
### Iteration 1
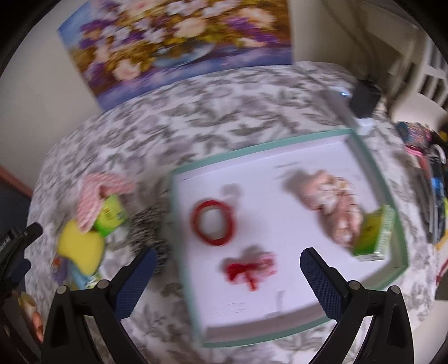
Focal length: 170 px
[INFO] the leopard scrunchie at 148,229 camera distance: 20.1 cm
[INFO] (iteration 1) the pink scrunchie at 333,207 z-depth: 17.2 cm

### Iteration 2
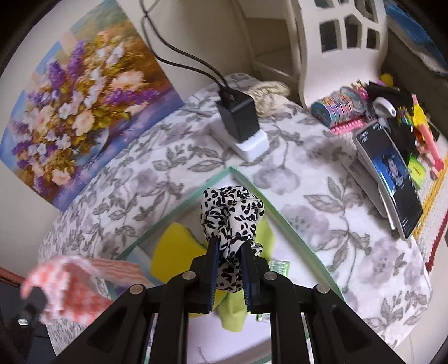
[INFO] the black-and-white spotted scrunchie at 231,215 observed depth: 12.4 cm
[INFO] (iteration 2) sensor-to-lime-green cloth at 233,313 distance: 14.9 cm
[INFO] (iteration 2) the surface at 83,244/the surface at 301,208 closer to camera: the surface at 301,208
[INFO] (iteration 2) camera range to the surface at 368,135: 15.5 cm
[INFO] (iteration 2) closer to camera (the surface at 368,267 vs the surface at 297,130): the surface at 368,267
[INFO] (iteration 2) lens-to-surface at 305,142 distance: 24.8 cm
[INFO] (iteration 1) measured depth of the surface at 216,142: 26.7 cm
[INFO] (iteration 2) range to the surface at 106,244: 28.8 cm
